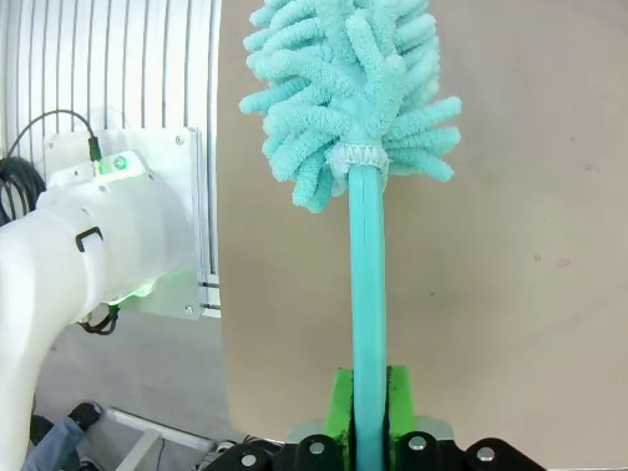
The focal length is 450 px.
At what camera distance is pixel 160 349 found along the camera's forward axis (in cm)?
148.7

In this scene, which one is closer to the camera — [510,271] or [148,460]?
[510,271]

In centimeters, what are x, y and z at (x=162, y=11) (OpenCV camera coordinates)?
(-18.2, -26.6, 46.8)

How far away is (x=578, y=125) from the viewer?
291 millimetres

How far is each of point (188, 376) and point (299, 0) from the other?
1.534m

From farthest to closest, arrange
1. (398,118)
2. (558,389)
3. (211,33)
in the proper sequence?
(211,33) → (558,389) → (398,118)

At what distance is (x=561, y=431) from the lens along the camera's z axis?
362 millimetres

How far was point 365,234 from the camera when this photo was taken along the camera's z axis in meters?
0.124

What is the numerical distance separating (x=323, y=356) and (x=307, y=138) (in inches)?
11.52

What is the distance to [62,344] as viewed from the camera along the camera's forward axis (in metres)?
1.625

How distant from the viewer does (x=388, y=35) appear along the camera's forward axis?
0.126 m

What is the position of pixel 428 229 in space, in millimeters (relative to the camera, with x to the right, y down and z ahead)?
(88, -5, 340)

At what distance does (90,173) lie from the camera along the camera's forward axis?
515 millimetres

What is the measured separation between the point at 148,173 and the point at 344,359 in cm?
31.3

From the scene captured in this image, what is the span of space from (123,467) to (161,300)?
1160mm

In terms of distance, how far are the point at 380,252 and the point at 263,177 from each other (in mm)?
247

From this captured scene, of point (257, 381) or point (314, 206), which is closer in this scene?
point (314, 206)

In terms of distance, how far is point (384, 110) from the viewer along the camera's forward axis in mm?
124

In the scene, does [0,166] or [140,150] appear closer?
[140,150]

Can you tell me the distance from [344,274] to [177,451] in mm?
1512

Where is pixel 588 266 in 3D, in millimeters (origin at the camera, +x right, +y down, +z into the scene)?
(223, 22, 317)

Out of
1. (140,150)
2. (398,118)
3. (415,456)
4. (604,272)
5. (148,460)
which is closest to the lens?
(415,456)

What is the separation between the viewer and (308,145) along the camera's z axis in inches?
5.21
